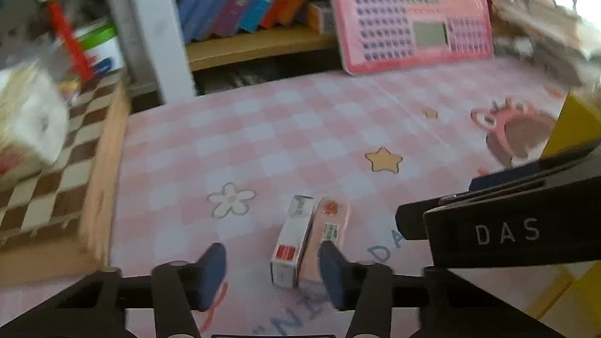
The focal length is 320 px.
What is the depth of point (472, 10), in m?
0.410
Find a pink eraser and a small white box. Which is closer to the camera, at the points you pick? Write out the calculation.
Pink eraser: pixel (331, 216), depth ~ 21.3 cm
Small white box: pixel (286, 258), depth ~ 18.0 cm
Depths: 18.0 < 21.3
Closer to the camera: small white box
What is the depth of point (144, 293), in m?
0.082
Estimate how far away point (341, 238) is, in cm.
20.1
